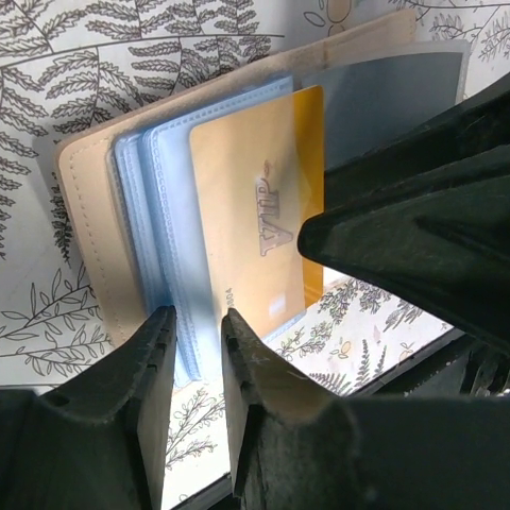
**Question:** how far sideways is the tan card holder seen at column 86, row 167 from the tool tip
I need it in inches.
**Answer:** 1.1 to the left

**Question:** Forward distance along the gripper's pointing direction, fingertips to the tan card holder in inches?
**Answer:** 0.5

